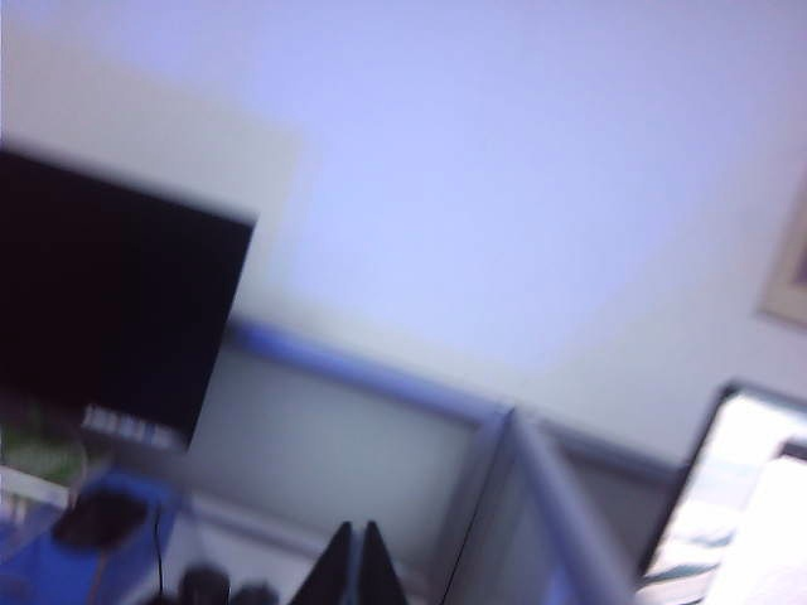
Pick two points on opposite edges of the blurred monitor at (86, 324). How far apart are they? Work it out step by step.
True span: about 29.9 cm
Edge pixels: (62, 405), (128, 186)
Apparent span = sqrt((128 - 62)^2 + (405 - 186)^2) = 229 px
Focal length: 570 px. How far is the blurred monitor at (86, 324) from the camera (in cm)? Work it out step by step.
Depth = focal length * true span / apparent span = 570 * 29.9 / 229 = 74.4 cm
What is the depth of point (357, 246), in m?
0.827
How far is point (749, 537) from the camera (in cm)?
60.8
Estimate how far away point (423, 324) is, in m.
0.839
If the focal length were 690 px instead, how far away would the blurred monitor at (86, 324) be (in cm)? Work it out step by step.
Depth = focal length * true span / apparent span = 690 * 29.9 / 229 = 90.1 cm
